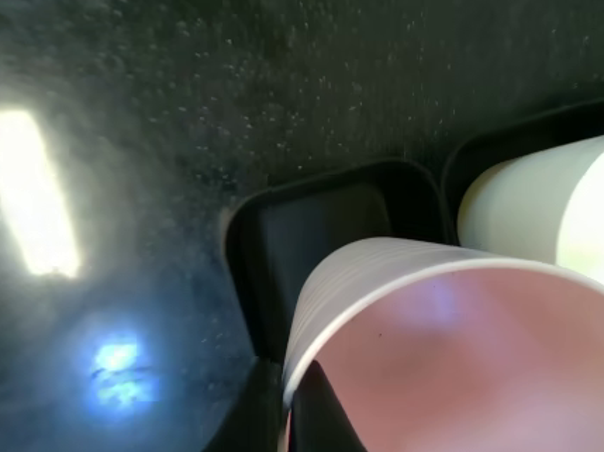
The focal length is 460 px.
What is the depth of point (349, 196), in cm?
22.1
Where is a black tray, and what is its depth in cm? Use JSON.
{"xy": [302, 220], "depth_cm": 21.8}
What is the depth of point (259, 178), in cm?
21.3
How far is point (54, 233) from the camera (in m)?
0.20
